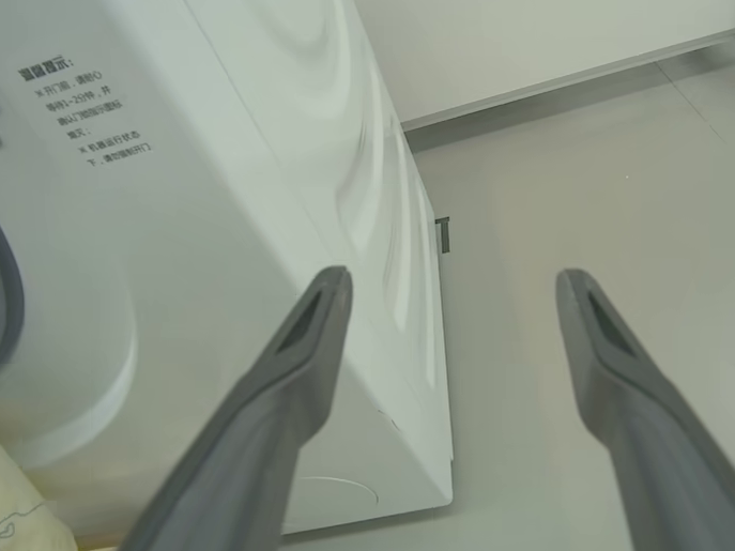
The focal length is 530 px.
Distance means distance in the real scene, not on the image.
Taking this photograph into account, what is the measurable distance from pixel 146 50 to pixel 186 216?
72 millimetres

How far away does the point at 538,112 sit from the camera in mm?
878

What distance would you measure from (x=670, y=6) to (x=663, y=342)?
1.727ft

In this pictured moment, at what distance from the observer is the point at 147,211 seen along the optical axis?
23.7 centimetres

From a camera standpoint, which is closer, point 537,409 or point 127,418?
point 127,418

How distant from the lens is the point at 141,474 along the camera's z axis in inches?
15.93

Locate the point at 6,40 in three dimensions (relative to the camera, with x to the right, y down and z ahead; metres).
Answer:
(-0.124, -0.081, 0.187)

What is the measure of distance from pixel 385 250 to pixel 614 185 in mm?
415

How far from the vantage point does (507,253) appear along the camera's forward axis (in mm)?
670

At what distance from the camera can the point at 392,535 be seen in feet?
1.581

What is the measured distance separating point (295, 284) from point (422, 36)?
0.592 m

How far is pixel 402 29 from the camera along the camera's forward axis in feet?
2.393

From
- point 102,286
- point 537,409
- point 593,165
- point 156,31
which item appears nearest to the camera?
point 156,31

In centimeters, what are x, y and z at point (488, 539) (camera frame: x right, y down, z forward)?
(10.1, 22.0, 44.8)

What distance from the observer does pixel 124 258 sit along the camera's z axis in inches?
10.09

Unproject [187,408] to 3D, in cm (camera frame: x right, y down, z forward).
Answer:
(-10.9, 8.0, 34.4)

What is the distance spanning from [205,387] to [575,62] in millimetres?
714

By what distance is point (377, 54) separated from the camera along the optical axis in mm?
754

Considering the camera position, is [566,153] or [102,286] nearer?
[102,286]

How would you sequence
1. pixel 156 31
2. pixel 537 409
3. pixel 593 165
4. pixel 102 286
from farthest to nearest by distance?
pixel 593 165
pixel 537 409
pixel 102 286
pixel 156 31

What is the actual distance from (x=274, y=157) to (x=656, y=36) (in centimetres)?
73.5

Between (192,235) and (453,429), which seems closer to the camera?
(192,235)

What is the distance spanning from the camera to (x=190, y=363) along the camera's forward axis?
312 mm
